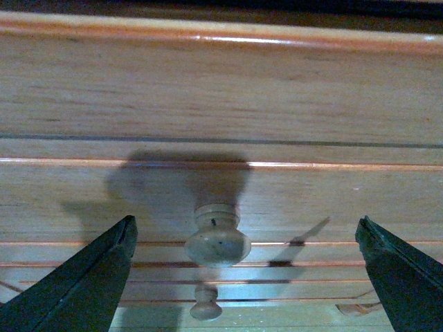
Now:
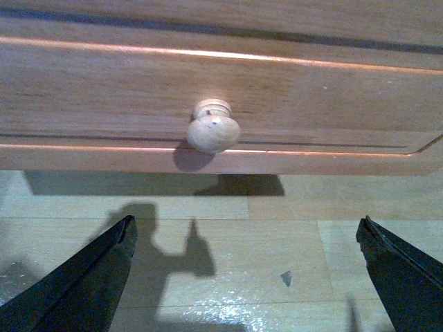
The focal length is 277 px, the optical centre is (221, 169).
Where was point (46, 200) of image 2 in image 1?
out of view
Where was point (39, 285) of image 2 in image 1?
on the gripper
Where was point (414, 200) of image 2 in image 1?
out of view
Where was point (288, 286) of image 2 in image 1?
out of view
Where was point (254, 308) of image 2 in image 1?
out of view
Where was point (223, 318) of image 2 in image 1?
out of view
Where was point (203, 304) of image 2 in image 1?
out of view
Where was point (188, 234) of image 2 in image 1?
out of view
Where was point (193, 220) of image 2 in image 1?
out of view
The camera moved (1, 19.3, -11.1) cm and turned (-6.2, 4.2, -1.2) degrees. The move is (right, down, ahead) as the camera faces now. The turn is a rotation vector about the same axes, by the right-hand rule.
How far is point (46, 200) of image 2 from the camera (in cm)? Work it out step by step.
Match in image 1: out of view, so can't triangulate
Estimated depth: about 40.3 cm
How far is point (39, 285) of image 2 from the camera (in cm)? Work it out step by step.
Match in image 1: it moves with the camera, so can't triangulate
Estimated depth: about 6.7 cm
